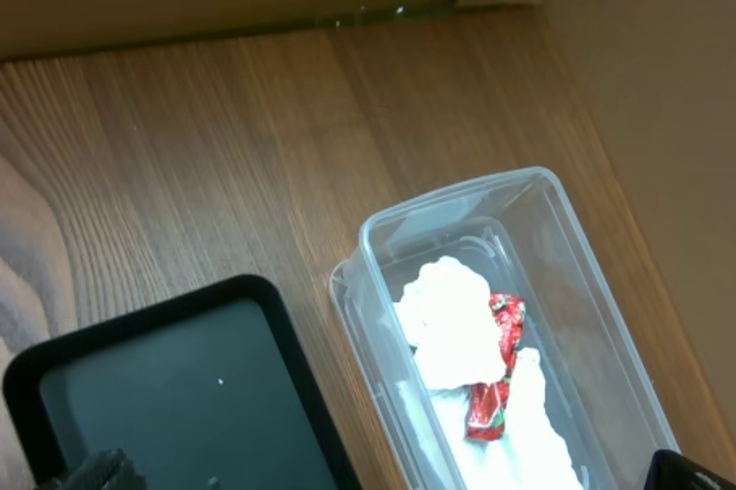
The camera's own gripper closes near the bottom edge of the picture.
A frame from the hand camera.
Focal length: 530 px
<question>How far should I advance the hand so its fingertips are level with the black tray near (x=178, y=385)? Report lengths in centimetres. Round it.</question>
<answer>25 centimeters</answer>
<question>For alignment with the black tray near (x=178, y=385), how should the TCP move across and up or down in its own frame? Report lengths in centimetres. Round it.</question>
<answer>left: 16 centimeters, then down: 17 centimeters</answer>
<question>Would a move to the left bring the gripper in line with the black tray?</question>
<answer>yes</answer>
